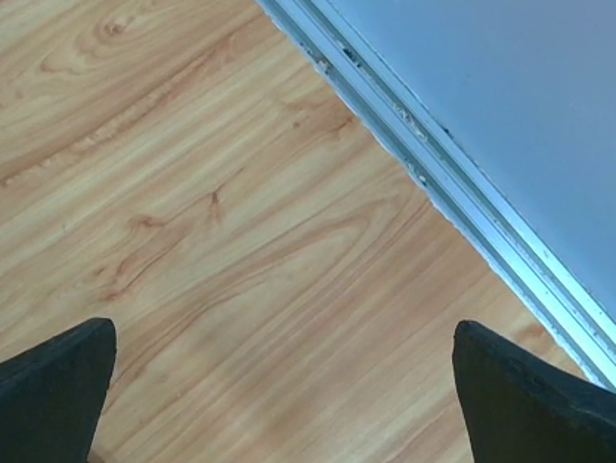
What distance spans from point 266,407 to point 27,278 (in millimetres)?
142

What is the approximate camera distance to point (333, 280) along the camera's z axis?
0.32 m

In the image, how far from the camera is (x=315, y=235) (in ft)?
1.07

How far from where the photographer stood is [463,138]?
1.236 feet

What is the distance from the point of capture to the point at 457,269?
0.33 m

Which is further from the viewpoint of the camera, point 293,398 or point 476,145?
point 476,145

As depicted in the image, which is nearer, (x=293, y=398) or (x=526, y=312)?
(x=293, y=398)

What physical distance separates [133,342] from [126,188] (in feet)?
0.28

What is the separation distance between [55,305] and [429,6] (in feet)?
0.87

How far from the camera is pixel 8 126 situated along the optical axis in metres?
0.32

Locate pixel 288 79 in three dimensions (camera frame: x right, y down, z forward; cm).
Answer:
(-1.2, -9.2, 35.5)

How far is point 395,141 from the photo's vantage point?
36.6 cm

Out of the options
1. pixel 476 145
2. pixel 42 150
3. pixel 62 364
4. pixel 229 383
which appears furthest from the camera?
pixel 476 145

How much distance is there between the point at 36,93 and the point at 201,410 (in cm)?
20.2

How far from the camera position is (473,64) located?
1.107ft

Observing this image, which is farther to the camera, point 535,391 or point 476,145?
point 476,145

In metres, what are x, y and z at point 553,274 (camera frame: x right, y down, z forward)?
(0.156, 0.027, 0.364)

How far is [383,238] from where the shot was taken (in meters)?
0.33

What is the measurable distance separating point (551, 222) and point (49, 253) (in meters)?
0.29

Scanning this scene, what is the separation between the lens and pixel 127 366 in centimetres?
29.1

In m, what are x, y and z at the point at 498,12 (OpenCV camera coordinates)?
(0.098, -0.113, 0.301)

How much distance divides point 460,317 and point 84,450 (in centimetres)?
23.8

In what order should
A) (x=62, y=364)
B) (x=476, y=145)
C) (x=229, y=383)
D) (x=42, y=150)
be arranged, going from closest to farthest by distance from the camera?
(x=62, y=364)
(x=229, y=383)
(x=42, y=150)
(x=476, y=145)
